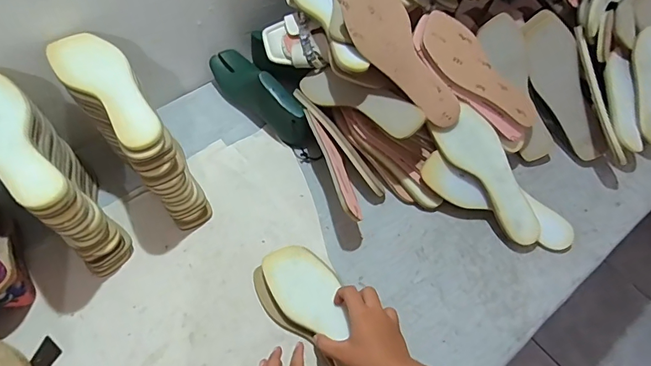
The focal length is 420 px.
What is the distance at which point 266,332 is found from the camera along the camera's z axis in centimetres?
56.6

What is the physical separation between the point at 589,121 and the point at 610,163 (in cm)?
7.8

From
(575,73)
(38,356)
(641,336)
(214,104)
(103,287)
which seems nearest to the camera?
(38,356)

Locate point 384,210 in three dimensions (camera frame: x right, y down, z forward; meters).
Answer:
(0.094, 0.044, 0.679)

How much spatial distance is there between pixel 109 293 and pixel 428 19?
59.8cm

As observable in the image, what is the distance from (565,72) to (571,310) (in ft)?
3.144

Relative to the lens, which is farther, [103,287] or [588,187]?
[588,187]

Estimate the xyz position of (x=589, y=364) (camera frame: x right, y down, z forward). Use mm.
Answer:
(773, 529, 1241)

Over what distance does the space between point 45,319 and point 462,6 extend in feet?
2.752

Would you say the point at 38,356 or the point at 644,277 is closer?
the point at 38,356

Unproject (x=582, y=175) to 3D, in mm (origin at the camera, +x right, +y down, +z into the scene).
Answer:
(423, -12, 700)

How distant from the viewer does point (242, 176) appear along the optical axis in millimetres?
698

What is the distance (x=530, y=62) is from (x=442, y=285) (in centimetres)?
39.4

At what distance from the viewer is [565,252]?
63.1 centimetres

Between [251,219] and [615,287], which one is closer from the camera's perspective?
[251,219]

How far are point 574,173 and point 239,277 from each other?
0.563 m

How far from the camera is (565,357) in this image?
4.107 feet

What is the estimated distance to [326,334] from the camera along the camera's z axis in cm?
53.9

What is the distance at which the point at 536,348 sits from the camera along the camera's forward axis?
1290mm

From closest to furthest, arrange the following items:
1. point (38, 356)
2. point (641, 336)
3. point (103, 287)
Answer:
point (38, 356)
point (103, 287)
point (641, 336)

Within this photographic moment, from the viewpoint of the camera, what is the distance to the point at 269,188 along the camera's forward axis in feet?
2.271

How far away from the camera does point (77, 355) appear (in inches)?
21.97

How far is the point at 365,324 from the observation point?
50.9 cm
